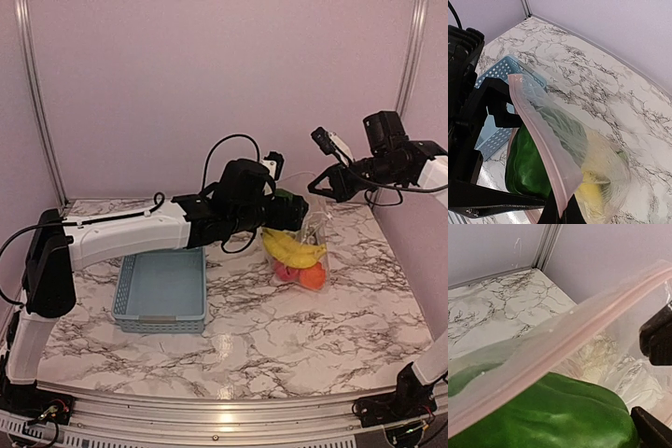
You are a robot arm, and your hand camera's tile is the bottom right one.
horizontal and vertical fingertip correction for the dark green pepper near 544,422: Right: 0.2 cm, up: 2.3 cm
